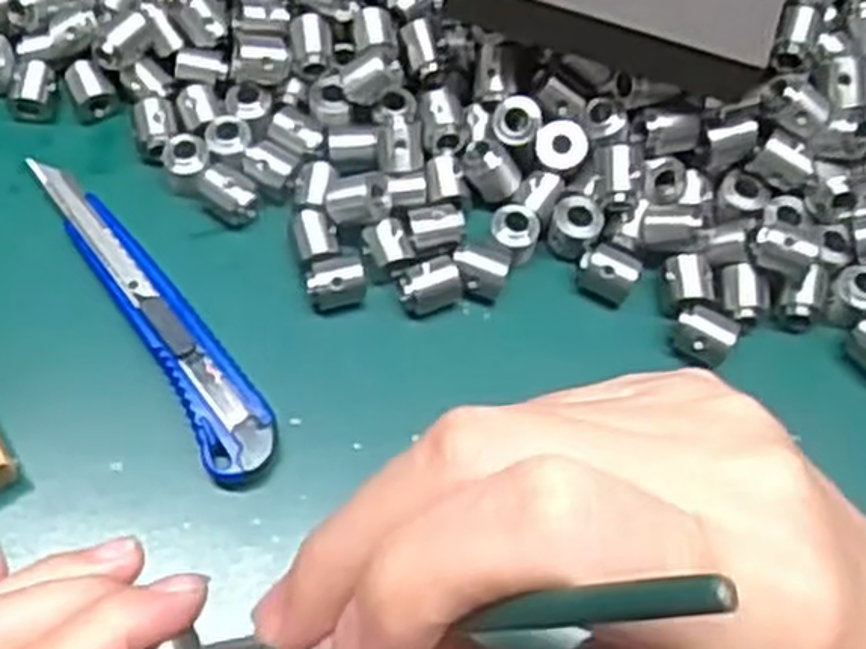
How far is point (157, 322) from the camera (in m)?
0.351
